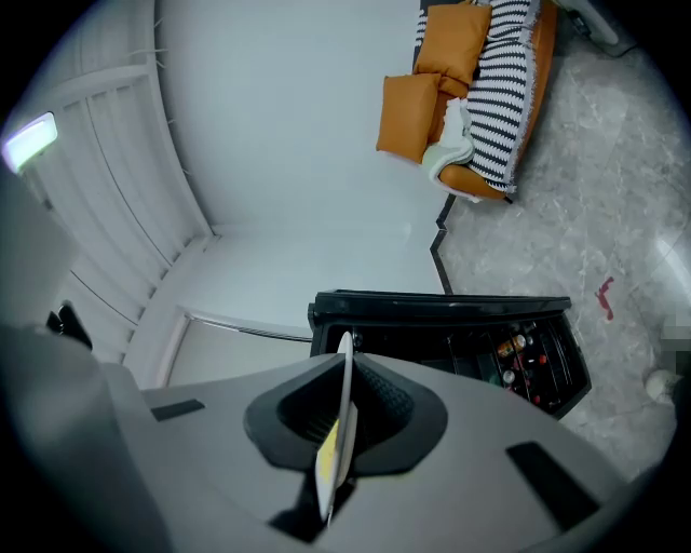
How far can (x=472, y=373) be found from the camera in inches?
20.37

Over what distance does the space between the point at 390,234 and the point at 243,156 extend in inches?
63.26

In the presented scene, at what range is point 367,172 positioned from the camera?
4.012ft

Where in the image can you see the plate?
(342, 422)

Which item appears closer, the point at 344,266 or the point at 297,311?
the point at 297,311

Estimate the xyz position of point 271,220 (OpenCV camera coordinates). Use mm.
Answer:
(-826, -578, 1620)

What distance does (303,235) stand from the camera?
1728 millimetres

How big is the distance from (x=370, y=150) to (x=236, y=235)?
5.615 ft

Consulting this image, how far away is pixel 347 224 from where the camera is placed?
1616 mm

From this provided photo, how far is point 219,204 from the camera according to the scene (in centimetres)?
146.5

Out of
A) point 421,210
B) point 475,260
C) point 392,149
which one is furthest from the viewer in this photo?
point 421,210

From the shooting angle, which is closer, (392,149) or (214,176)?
(392,149)

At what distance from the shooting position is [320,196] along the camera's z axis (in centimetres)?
140.4

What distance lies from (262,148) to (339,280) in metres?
1.303

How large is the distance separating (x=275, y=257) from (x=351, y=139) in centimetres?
121.7

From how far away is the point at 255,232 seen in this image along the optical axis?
169.2cm

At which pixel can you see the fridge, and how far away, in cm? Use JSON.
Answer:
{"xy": [454, 340], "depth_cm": 43.7}

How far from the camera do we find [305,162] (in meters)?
1.176

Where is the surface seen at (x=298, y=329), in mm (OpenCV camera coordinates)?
(-365, 405, 1138)
